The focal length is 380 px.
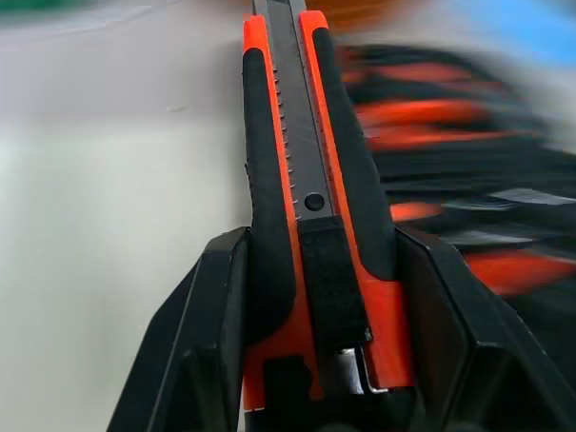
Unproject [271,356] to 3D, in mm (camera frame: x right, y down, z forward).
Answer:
(-4, 31, 81)

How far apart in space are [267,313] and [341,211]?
32mm

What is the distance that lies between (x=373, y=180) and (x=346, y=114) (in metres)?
0.027

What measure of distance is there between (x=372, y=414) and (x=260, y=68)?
4.43 inches

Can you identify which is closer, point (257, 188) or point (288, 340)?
point (288, 340)

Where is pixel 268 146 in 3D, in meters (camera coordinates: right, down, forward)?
(-0.006, -0.021, 0.112)

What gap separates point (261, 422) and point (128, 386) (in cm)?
3.2

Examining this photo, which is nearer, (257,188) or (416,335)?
(416,335)

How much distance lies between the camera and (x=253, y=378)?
0.260ft

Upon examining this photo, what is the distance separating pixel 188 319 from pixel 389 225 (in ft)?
0.185

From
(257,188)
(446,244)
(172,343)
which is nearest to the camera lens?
(172,343)

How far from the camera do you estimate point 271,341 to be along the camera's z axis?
0.082 metres

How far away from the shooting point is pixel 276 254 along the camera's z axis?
91 millimetres

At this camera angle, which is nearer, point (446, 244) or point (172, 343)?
point (172, 343)

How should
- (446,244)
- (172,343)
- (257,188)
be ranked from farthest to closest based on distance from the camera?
(257,188)
(446,244)
(172,343)

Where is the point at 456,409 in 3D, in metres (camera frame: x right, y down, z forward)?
(0.029, 0.034, 0.063)

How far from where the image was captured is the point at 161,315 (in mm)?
66

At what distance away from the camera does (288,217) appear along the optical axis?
9.7 centimetres

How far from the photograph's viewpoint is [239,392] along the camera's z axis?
0.073 m

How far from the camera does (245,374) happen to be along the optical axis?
79 mm

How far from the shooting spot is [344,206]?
9.7cm

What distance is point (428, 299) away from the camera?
0.230 feet

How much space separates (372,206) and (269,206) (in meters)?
0.027
